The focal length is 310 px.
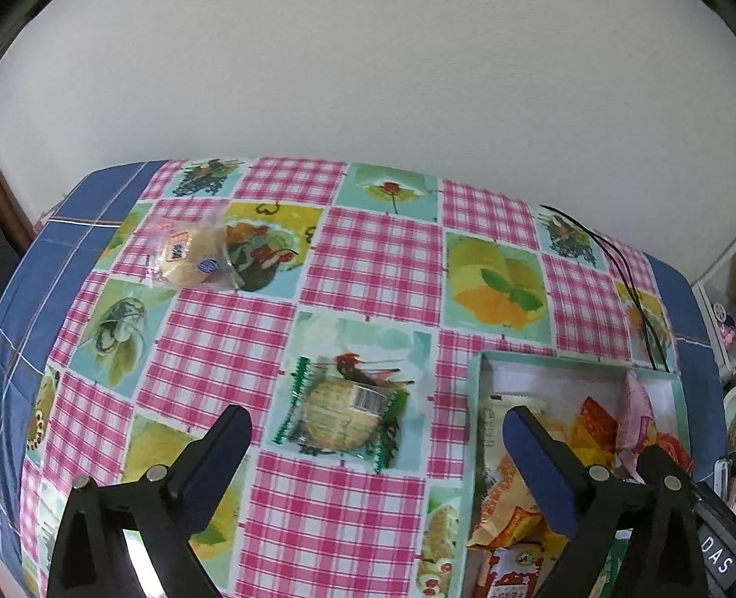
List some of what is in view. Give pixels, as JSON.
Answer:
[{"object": "clear-wrapped round cake", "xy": [344, 411]}]

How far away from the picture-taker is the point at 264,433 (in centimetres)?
19.8

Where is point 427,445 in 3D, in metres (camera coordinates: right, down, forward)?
(0.043, 0.105, 0.202)

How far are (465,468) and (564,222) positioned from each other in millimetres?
344

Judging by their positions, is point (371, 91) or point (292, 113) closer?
point (371, 91)

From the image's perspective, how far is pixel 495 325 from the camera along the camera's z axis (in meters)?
0.26

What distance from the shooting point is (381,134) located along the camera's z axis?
0.34 metres

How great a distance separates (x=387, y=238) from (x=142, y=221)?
31.0 cm

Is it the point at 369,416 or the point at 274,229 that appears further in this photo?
the point at 274,229

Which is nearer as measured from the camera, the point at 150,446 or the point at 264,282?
the point at 150,446

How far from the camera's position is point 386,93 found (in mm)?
302

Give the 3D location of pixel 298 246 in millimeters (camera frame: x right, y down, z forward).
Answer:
(-66, -51, 288)

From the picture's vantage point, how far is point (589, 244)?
33.5 centimetres

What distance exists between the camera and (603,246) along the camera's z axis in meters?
0.34

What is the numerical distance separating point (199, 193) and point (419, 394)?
0.34 m

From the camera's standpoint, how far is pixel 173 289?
0.26 m

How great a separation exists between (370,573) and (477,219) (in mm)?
353

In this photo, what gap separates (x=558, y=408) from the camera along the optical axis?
21.5cm
